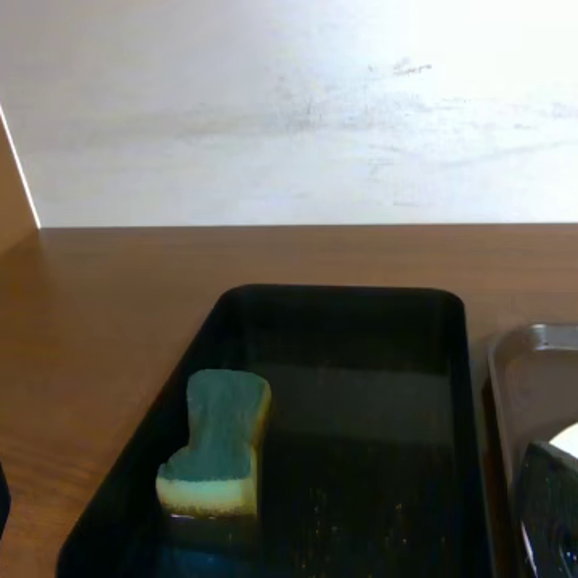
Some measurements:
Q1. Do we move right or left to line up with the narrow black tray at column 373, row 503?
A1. For the narrow black tray at column 373, row 503, it's right.

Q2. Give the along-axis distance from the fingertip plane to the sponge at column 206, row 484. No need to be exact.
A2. I'd say 13 centimeters.

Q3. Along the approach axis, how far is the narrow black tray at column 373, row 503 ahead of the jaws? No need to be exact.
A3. 14 centimeters forward.

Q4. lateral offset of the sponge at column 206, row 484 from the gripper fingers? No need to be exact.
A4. For the sponge at column 206, row 484: 3 centimeters to the left.

